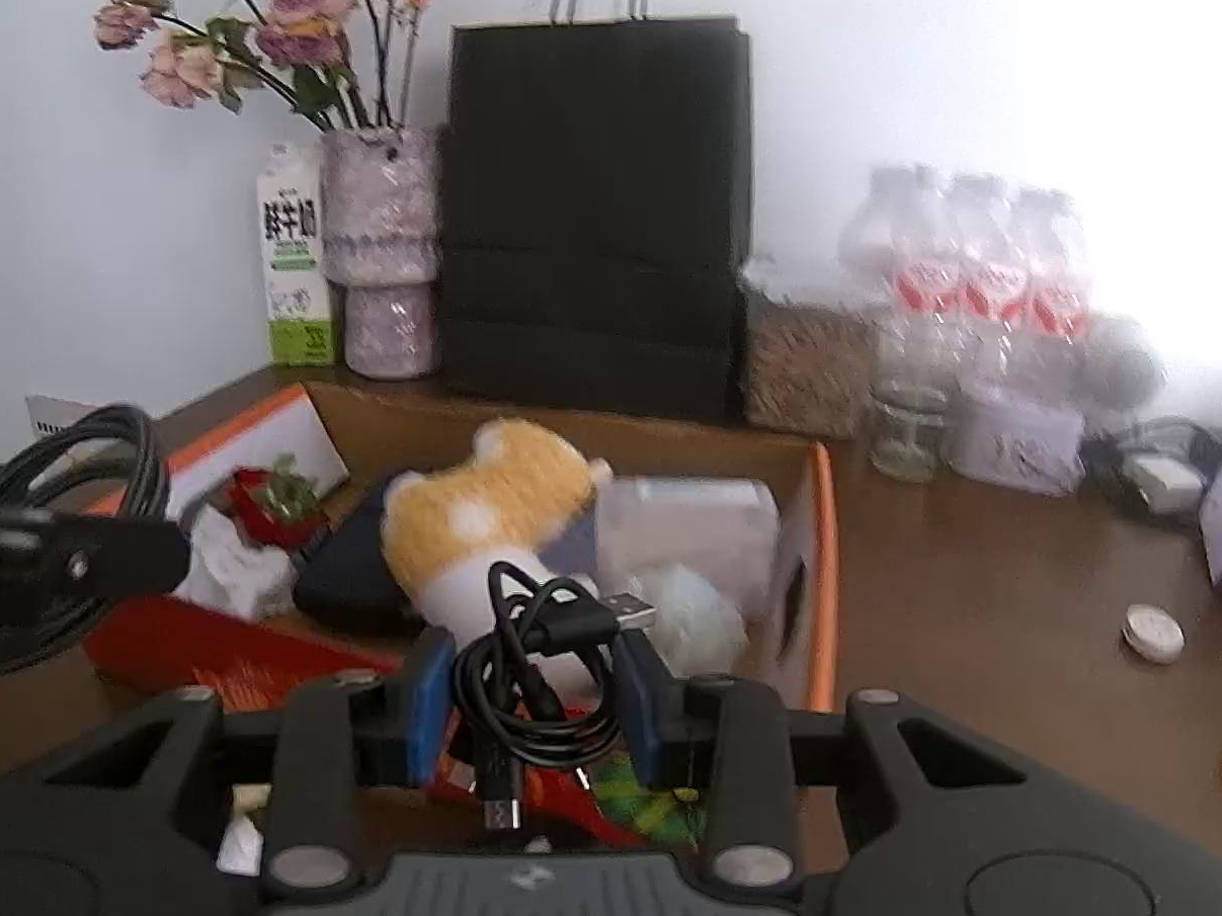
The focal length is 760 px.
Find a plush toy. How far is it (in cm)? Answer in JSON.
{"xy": [523, 484], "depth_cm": 33.6}
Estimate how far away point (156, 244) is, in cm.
92.9
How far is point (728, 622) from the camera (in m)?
0.294
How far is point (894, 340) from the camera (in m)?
0.545
